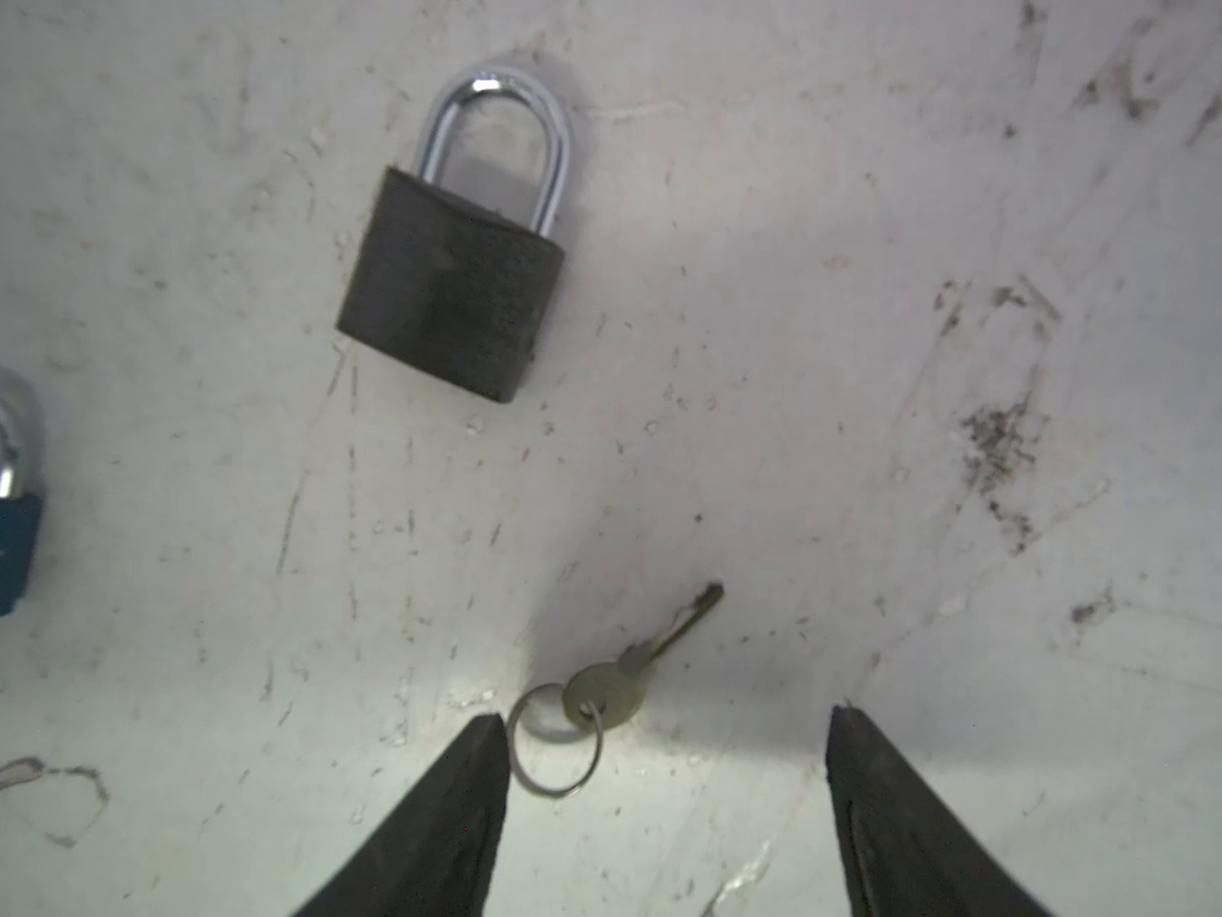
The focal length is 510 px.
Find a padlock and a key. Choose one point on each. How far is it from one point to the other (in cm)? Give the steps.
Padlock: pixel (455, 275), depth ≈ 8.8 cm
Key: pixel (608, 685), depth ≈ 10.6 cm
Difference in the image plane ≈ 7.7 cm
Depth difference = 10.6 − 8.8 = 1.8 cm
Distance = √(difference in the image plane² + depth difference²) = √(7.7² + 1.8²) = 7.9 cm
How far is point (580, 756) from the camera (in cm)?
10.9
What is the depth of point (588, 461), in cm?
10.2
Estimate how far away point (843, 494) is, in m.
0.10
